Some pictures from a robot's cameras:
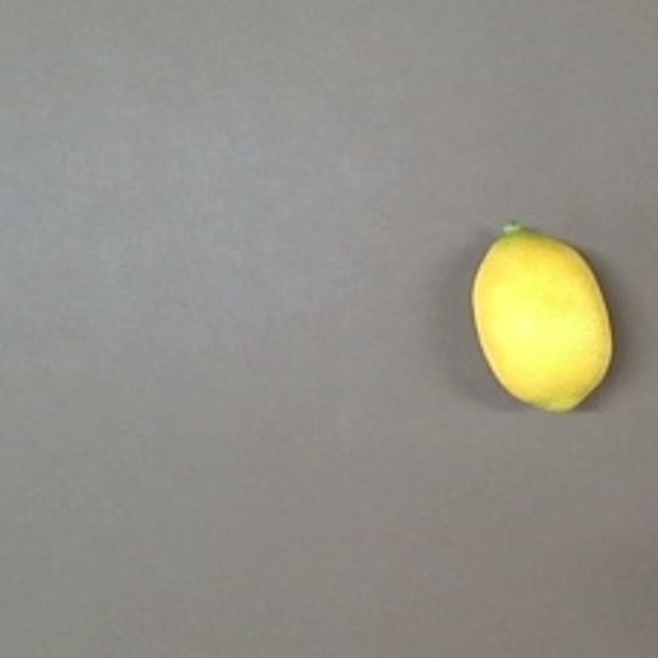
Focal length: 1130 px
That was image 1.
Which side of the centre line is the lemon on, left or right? Right
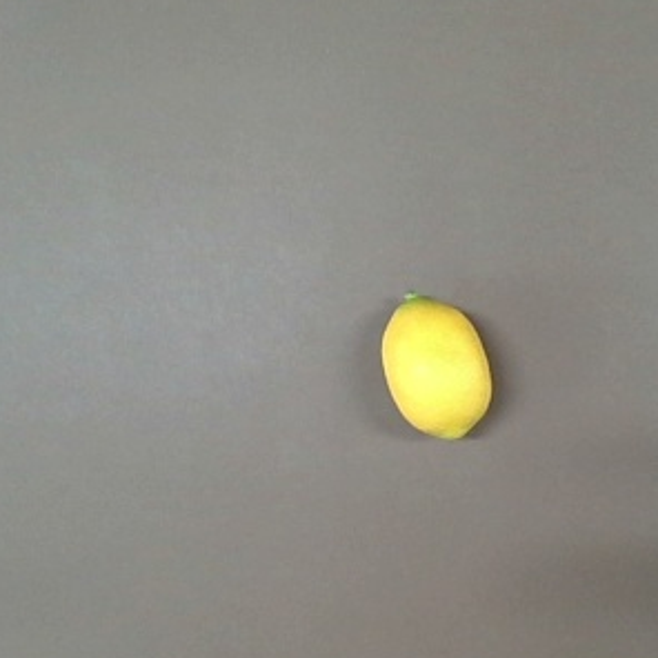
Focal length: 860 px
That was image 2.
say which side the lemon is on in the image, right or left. Right
